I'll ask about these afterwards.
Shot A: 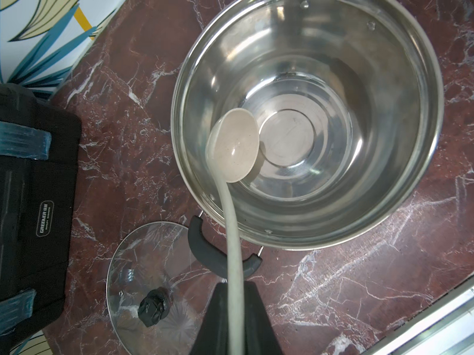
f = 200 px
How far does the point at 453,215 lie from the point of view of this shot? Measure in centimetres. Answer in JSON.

{"answer_cm": 26.4}

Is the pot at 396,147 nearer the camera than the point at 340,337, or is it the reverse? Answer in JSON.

{"answer": "pot at 396,147"}

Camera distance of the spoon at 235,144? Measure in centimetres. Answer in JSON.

{"answer_cm": 25.6}

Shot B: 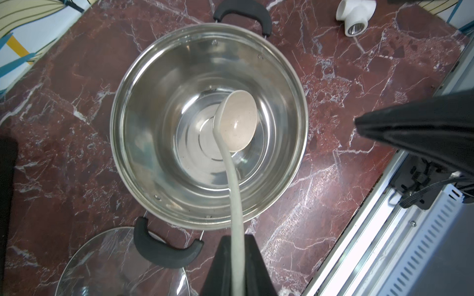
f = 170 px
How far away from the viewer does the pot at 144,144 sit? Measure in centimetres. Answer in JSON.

{"answer_cm": 25.2}

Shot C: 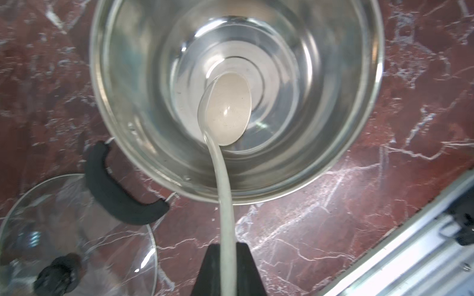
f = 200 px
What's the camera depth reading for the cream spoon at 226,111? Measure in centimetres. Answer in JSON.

{"answer_cm": 25.7}

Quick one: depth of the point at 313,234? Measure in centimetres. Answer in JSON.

{"answer_cm": 29.6}

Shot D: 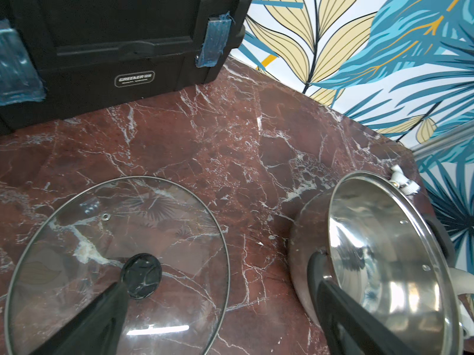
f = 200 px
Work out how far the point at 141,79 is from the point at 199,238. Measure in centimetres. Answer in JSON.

{"answer_cm": 24.0}

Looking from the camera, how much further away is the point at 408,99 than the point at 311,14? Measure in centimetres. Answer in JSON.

{"answer_cm": 18.2}

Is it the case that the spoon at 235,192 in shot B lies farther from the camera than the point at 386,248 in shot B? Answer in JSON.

{"answer": false}

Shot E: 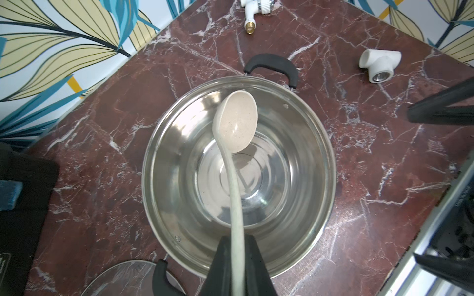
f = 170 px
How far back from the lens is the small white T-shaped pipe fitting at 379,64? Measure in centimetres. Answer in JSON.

{"answer_cm": 33.5}

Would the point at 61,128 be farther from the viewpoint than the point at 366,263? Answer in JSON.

{"answer": true}

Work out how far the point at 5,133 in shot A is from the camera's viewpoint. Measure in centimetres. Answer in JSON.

{"answer_cm": 28.8}

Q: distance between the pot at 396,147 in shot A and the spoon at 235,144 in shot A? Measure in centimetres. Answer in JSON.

{"answer_cm": 17.4}

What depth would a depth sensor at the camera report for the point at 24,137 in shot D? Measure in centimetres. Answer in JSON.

{"answer_cm": 23.5}

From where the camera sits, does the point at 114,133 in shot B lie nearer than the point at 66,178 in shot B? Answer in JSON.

{"answer": true}

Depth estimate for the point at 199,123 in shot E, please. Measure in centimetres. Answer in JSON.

{"answer_cm": 29.2}

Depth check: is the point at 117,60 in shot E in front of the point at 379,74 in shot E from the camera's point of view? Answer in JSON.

{"answer": false}

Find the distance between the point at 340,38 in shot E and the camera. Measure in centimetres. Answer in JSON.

{"answer_cm": 40.1}

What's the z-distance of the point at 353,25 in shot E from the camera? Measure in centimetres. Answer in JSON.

{"answer_cm": 40.6}

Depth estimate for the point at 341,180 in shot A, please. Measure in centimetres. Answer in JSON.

{"answer_cm": 28.1}

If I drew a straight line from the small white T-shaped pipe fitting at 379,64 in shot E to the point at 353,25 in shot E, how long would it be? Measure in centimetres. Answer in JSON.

{"answer_cm": 13.9}

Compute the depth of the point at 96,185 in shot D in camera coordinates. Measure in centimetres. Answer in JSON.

{"answer_cm": 25.3}

